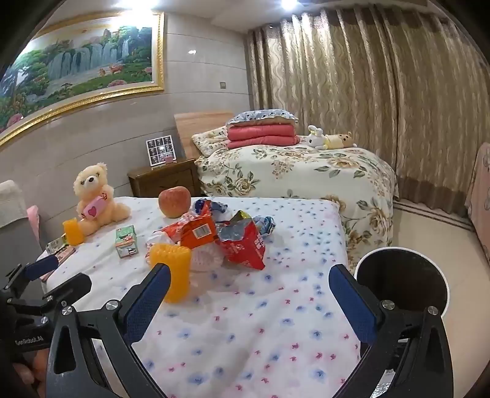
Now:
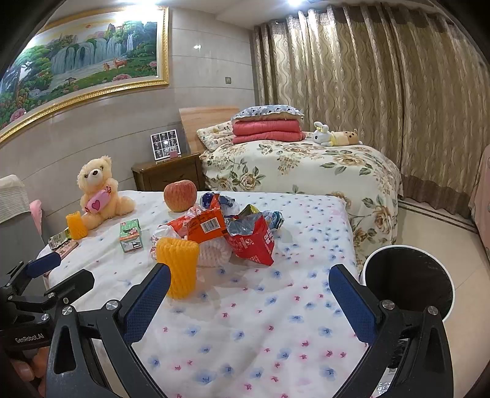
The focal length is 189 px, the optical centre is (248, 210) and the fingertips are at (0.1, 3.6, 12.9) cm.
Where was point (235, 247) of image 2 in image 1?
[226, 252]
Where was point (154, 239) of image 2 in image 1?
[148, 245]
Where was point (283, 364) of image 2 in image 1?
[273, 366]
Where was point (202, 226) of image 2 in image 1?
[194, 232]
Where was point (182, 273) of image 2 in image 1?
[175, 278]
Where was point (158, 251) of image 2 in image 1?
[151, 257]
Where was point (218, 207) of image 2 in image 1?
[209, 214]
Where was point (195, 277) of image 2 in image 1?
[188, 282]
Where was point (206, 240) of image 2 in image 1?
[198, 246]
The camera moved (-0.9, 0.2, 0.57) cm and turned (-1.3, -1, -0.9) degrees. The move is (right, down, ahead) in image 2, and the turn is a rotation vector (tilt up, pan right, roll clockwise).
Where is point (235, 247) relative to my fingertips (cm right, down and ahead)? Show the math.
Match in image 1: (226, 252)
Lens distortion: small
With the camera's turn undone = (226, 252) rotated by (1.3, 1, 0.9) degrees = (229, 247)
Disparity in x = 229 - 235 = -6 px, too small to triangulate
Estimated depth ≈ 25.9 cm
Right of the camera ≈ -1.9 cm
Down from the camera ≈ 5.2 cm
Offset = (right, down, depth) - fingertips = (-1.9, 5.2, 25.9) - (0.1, 3.6, 12.9) = (-2.0, 1.6, 13.0) cm
Between the fingers? no
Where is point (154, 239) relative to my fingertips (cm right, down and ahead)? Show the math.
Match in image 1: (148, 245)
Lens distortion: too large to triangulate
Estimated depth ≈ 27.4 cm
Right of the camera ≈ -15.2 cm
Down from the camera ≈ 4.8 cm
Offset = (right, down, depth) - fingertips = (-15.2, 4.8, 27.4) - (0.1, 3.6, 12.9) = (-15.3, 1.2, 14.5) cm
Between the fingers? no
